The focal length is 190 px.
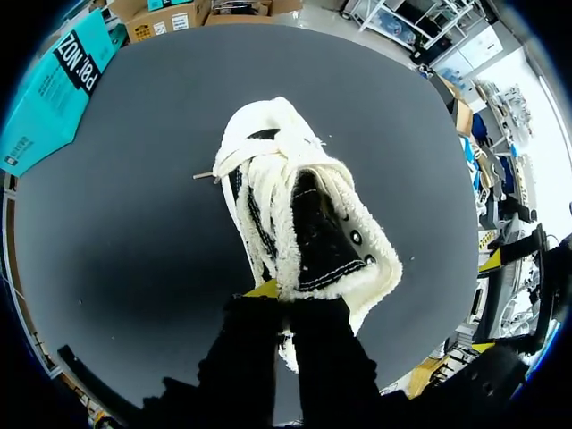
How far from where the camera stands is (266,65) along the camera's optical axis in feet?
0.685

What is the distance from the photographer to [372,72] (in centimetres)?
26.2

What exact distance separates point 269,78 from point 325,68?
10.1cm

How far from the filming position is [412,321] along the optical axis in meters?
0.208

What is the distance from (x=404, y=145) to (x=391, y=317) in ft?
0.844

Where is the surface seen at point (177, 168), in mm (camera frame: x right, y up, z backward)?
(-112, 43, -166)

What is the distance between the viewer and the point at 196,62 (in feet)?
0.610

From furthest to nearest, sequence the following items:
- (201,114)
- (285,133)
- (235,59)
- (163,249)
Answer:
(235,59) > (201,114) > (163,249) > (285,133)

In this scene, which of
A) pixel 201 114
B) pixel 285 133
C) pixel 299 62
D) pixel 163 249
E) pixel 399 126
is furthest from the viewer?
pixel 399 126

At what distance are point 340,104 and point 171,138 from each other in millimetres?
218

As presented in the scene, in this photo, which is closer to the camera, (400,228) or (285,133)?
(285,133)

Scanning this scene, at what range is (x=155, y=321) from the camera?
5.40 inches

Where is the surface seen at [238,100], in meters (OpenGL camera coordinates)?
(-0.059, 0.130, -0.191)

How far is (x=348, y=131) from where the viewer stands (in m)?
0.219

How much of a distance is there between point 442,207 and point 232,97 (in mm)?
370

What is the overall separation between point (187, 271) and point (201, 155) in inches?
4.55

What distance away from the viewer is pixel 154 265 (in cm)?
14.8

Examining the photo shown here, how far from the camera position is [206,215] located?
0.168 meters

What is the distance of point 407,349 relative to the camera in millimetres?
201

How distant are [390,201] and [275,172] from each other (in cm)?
17.8

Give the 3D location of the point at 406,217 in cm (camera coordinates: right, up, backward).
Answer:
(16.3, -1.0, -22.4)
